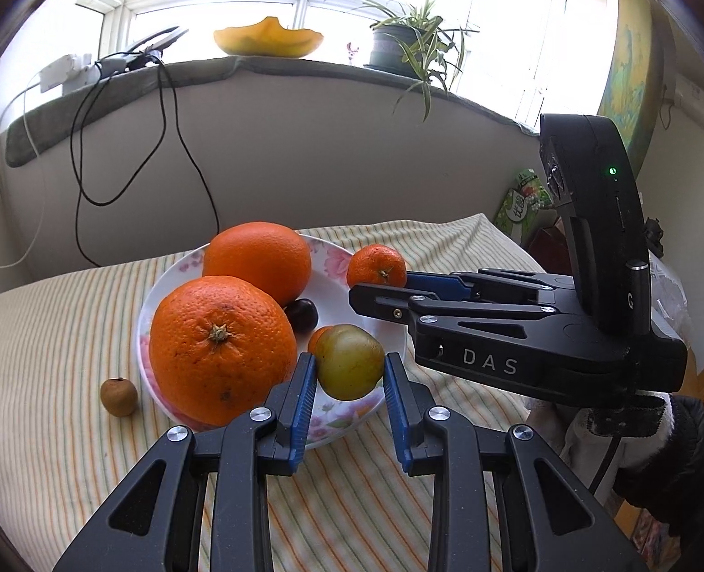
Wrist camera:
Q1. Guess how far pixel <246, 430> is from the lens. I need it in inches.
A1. It's roughly 3 inches from the lens.

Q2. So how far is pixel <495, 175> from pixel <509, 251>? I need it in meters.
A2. I get 0.41 meters.

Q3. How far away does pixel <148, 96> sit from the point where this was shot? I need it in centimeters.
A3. Estimated at 23 centimeters.

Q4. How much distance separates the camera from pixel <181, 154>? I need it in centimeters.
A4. It's 32 centimeters away.

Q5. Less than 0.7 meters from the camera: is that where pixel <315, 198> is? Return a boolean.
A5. true

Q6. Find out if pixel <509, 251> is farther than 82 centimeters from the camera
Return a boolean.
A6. false

